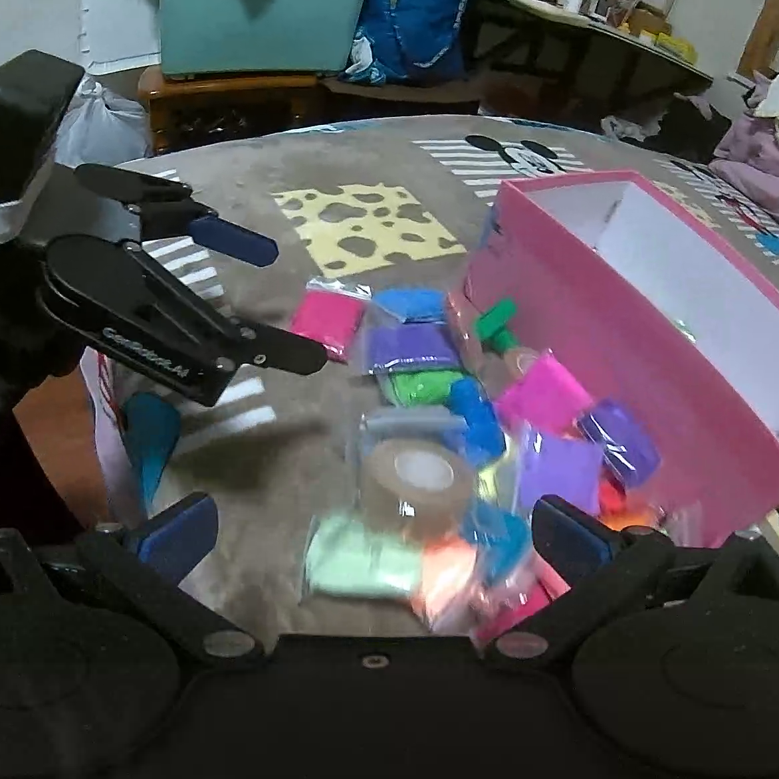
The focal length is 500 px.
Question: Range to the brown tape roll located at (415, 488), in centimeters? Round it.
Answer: 21 centimeters

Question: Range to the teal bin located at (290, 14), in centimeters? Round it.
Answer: 84 centimeters

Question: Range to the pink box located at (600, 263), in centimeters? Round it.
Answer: 27 centimeters

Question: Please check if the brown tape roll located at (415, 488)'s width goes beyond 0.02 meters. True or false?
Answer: True

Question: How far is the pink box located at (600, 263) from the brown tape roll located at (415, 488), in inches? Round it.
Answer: 7 inches

